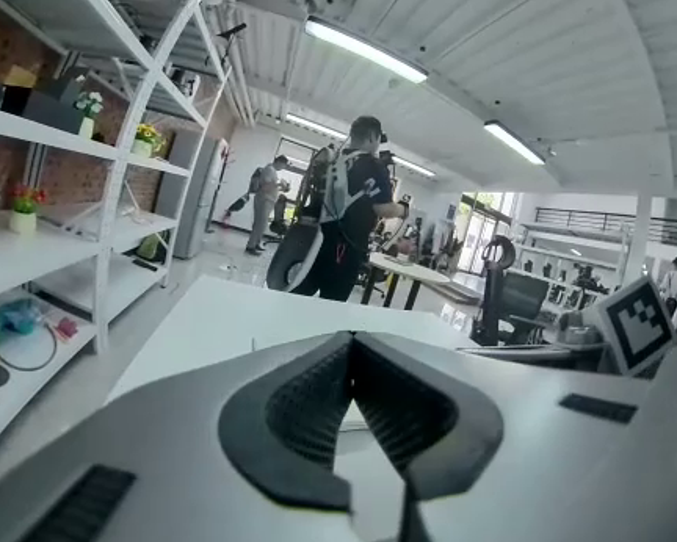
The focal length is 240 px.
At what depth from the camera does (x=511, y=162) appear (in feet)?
10.589

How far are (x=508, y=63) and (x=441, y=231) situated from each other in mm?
3239

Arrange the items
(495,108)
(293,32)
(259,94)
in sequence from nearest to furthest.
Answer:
1. (293,32)
2. (495,108)
3. (259,94)

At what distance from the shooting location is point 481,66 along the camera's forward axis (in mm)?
1529

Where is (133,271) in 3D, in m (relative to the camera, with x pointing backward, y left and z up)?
(-1.523, 1.557, -0.078)

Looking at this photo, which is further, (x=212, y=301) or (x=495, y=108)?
(x=495, y=108)

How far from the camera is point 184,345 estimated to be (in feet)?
1.132

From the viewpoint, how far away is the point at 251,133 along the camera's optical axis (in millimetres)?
4227

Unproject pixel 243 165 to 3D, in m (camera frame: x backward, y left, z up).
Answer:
(-4.369, 1.995, 2.116)

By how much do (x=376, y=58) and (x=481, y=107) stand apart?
153.9cm

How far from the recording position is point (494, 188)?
368.2 cm

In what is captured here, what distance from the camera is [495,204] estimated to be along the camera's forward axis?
3.903m

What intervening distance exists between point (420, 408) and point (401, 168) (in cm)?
461.5

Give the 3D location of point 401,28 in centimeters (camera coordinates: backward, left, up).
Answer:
(-140.6, -57.8, 217.0)

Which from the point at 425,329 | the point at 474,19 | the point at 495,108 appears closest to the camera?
the point at 425,329

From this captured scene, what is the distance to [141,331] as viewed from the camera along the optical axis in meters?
1.294

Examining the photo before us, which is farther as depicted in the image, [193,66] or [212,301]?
[193,66]

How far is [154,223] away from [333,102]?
3.321 m

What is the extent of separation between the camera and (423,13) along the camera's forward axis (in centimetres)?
115.7

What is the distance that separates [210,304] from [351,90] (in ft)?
11.524

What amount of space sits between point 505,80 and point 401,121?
75.09 inches

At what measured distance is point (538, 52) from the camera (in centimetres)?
106.7

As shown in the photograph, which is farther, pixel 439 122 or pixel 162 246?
pixel 439 122
